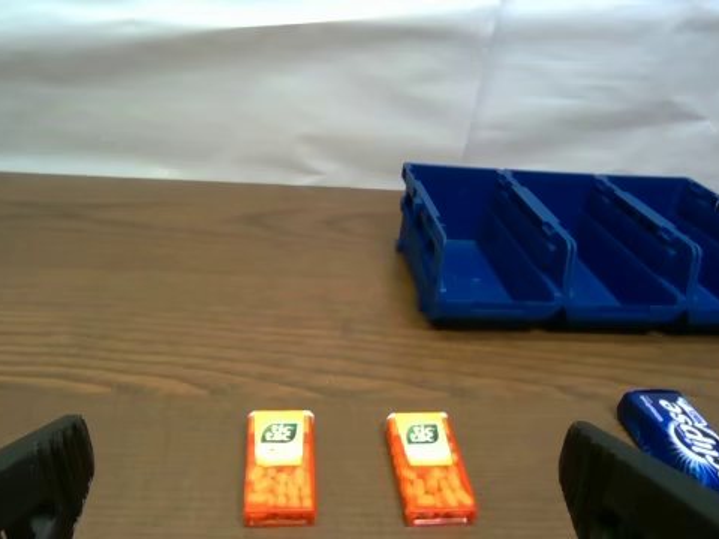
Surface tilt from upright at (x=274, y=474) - 88°
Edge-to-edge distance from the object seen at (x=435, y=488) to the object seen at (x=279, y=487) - 4 cm
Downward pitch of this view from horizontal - 32°
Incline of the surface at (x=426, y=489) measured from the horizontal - 7°
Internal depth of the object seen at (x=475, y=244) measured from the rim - 8 cm
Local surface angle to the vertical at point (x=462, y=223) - 2°
